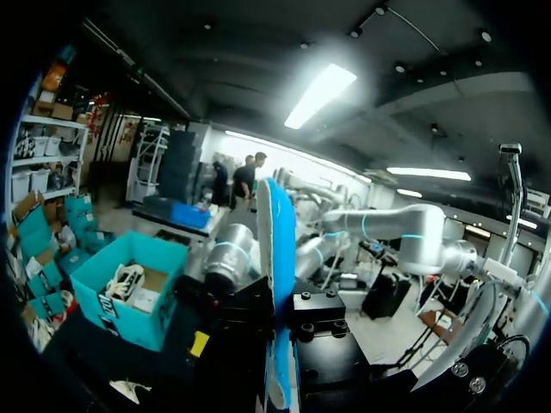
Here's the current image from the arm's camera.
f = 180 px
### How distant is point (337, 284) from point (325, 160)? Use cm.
396.2 centimetres.

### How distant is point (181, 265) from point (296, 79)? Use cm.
298.2 centimetres.

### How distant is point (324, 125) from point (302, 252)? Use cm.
388.0 centimetres.

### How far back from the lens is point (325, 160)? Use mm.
5016 millimetres.

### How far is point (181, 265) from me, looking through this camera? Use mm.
570 millimetres.

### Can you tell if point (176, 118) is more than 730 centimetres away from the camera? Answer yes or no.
No.

